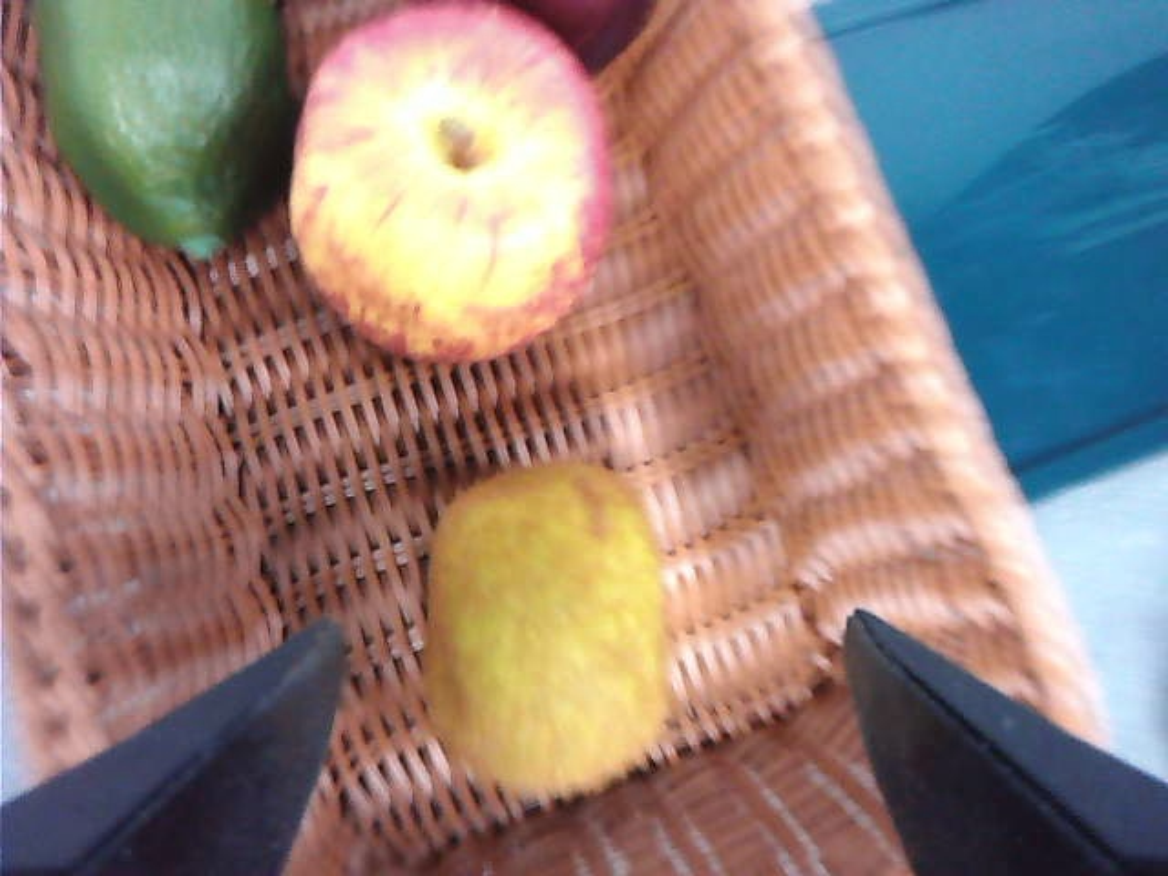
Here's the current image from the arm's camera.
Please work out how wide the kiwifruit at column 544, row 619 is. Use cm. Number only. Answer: 5.2
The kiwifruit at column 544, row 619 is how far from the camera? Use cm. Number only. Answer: 16.3
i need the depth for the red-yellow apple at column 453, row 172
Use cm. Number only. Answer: 16.4
